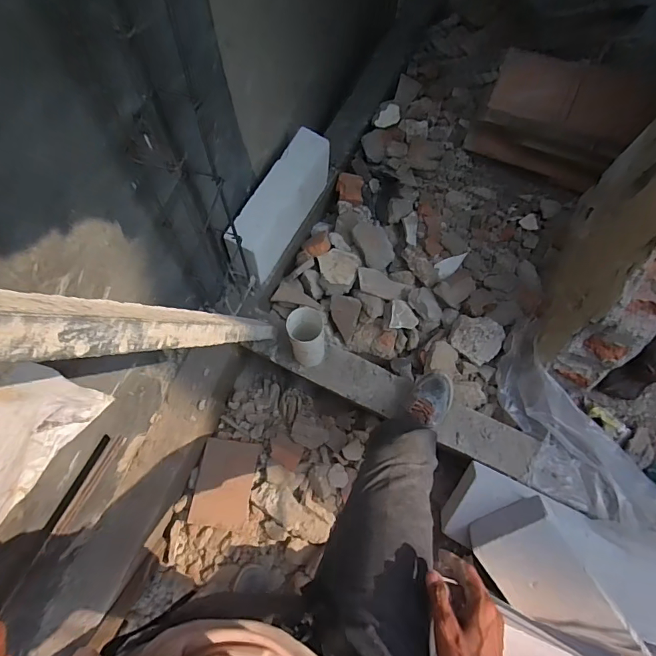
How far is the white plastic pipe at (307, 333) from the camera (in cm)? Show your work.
Endpoints: (304, 306), (306, 367)
Physical size: about 16.7 cm
Size in the image = sqrt((306 - 304)^2 + (367 - 306)^2) = 61 px
Focal length: about 430 px
Depth = focal length * physical size / size in the image = 430 * 16.7 / 61 = 117.7 cm
